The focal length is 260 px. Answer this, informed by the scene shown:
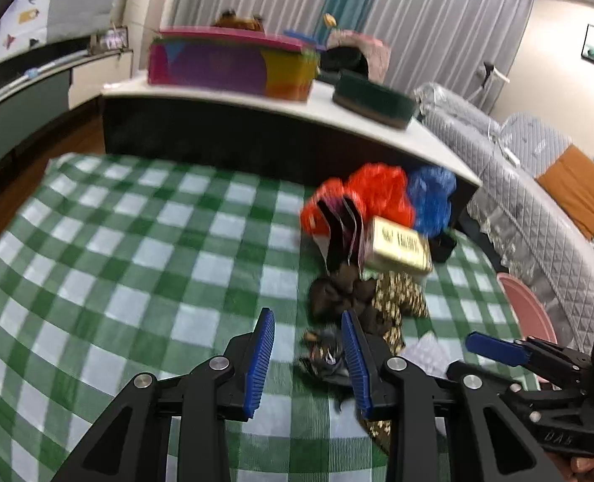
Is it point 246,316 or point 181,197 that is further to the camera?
point 181,197

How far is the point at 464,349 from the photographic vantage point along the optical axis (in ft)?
0.696

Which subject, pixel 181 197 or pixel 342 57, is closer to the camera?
pixel 181 197

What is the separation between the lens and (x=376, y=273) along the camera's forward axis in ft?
0.851

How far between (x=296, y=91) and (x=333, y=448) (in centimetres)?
37.5

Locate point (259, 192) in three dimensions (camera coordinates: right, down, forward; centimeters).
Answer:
(-4.6, -5.9, 31.1)

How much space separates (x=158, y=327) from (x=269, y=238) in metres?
0.140

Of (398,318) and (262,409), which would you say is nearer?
(262,409)

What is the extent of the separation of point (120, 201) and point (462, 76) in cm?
256.9

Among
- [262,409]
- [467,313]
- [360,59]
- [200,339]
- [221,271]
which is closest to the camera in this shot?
[262,409]

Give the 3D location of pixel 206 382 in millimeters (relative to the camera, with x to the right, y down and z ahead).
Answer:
(-28, 42, 66)

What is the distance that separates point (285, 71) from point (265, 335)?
305 millimetres

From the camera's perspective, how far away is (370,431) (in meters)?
0.143

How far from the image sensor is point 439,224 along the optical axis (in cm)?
30.3

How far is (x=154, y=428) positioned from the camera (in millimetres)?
51

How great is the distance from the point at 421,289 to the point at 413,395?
0.226 metres

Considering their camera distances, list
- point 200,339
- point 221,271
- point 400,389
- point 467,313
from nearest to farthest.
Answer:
point 400,389 < point 200,339 < point 221,271 < point 467,313

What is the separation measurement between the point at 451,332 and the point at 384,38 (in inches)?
87.57

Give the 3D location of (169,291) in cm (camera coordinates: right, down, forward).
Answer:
(-10.4, 4.0, 18.8)

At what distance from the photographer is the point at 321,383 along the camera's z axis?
0.167 m

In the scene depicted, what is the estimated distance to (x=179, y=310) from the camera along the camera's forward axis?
18.0 cm

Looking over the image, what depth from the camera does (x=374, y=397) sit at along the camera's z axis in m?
0.063

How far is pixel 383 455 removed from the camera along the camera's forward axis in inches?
5.10
